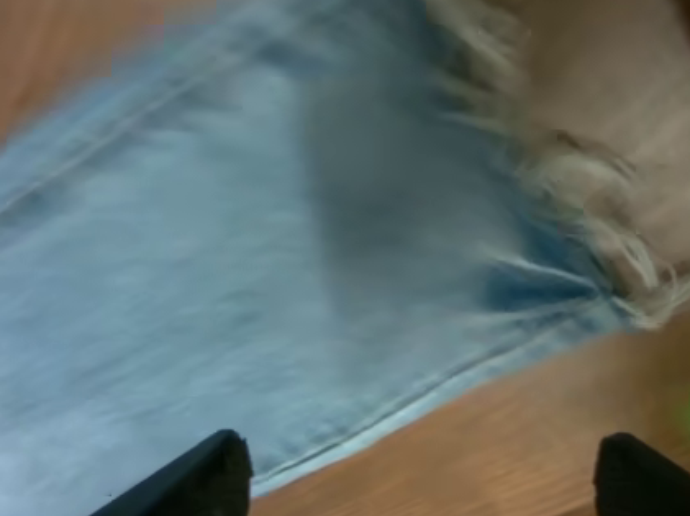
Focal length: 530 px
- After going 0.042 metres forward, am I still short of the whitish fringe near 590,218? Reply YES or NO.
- YES
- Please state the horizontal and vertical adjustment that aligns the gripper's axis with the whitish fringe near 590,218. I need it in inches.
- 1.8 inches right, 0.9 inches up
